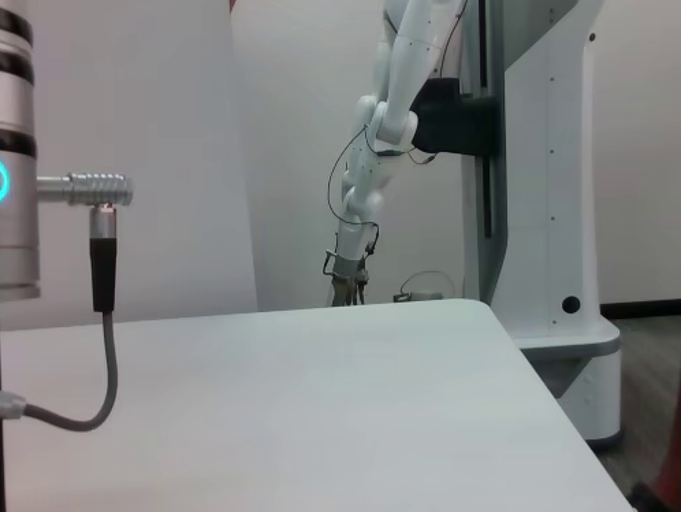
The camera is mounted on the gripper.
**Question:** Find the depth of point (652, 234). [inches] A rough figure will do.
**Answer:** 116 in.

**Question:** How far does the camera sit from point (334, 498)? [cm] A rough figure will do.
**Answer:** 42 cm.

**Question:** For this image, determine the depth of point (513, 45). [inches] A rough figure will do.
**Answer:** 75 in.

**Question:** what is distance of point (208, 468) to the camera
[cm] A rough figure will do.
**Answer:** 46 cm.

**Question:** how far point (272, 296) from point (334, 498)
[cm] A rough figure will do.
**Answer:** 233 cm.

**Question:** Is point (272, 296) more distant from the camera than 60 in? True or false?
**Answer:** True.

